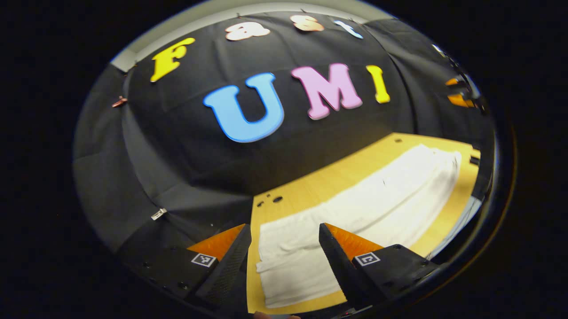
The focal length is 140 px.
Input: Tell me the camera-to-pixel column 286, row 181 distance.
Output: 81.0 cm
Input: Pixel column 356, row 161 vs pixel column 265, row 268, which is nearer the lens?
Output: pixel column 265, row 268
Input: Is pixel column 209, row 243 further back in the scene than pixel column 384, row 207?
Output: nope
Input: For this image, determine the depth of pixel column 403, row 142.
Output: 63.7 cm
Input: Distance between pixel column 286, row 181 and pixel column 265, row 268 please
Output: 56.5 cm
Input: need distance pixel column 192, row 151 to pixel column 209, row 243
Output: 65.4 cm
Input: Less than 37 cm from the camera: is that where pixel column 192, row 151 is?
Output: nope
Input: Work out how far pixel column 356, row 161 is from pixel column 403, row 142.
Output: 36.7 cm
